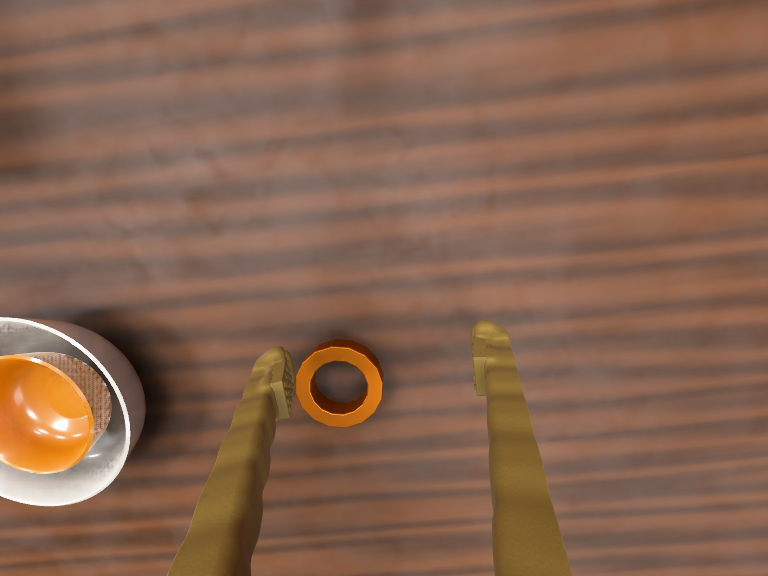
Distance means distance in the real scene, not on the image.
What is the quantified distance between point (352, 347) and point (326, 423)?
5.5cm

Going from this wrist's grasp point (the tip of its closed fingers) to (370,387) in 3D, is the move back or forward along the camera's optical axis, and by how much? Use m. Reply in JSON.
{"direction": "forward", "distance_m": 0.024}

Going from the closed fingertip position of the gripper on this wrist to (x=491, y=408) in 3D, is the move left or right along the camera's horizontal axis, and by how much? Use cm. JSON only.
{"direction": "right", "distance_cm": 3.5}

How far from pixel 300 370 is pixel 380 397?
0.054 metres

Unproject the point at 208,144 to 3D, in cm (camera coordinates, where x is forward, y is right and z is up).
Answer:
(18.2, -10.5, 8.6)

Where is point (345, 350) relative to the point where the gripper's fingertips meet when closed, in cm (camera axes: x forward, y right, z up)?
(2.0, -2.3, -0.2)

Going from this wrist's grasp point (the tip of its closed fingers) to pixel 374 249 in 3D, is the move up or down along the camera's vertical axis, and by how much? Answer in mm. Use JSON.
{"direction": "up", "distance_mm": 61}

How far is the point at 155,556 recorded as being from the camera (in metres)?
0.239

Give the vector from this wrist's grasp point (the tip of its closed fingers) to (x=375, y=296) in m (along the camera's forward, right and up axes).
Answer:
(0.027, -0.004, 0.031)

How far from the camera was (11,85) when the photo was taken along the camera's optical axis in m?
0.178

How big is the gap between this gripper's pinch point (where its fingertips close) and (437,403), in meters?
0.070

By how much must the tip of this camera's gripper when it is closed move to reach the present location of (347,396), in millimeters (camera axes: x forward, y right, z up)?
(41, -24, -38)

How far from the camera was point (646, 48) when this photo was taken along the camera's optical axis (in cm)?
16.8

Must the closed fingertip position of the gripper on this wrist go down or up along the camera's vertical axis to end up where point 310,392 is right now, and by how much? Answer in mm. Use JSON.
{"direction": "down", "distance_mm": 30}

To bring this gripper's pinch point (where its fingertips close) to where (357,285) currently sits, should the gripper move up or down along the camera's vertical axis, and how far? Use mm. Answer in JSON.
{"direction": "up", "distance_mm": 38}

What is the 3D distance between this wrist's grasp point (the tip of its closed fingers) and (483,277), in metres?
0.081

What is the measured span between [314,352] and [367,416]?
0.179ft

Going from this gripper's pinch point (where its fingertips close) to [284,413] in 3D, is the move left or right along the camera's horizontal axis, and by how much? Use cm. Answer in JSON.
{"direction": "left", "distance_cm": 4.3}

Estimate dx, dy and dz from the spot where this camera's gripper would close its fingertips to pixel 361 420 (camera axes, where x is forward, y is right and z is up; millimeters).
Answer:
(28, -13, -50)

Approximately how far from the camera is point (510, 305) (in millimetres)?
196
